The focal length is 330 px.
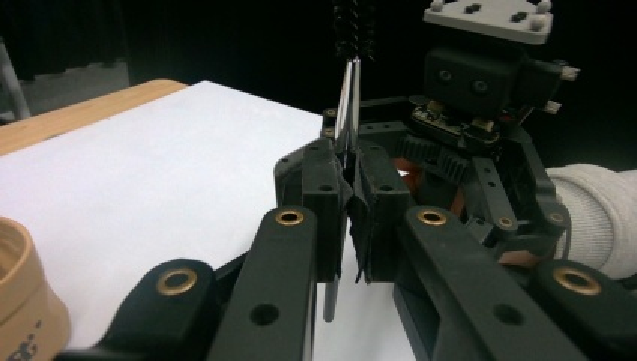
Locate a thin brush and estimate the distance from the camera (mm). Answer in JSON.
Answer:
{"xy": [350, 91], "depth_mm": 108}

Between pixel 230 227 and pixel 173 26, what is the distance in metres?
1.110

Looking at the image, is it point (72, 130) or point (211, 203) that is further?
point (72, 130)

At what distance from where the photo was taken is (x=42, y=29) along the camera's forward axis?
182.1 cm

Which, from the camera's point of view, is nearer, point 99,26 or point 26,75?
point 26,75

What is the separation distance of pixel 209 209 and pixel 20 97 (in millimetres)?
1677

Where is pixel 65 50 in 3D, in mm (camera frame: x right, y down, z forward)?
(-1540, -793, 1967)

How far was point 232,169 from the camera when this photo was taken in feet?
1.224

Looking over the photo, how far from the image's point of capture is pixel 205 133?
0.429 metres

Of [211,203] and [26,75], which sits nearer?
[211,203]

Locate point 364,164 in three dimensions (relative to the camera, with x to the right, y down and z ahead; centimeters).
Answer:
(1.4, -0.5, 9.7)

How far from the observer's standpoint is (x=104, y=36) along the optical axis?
7.076 feet

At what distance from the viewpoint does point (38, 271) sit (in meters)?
0.161

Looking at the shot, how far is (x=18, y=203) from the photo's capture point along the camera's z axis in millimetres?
279

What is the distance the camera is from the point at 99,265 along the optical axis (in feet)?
0.798

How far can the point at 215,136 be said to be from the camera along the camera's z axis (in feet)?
1.406

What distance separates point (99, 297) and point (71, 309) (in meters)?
0.016

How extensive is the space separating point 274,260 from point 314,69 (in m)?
0.905
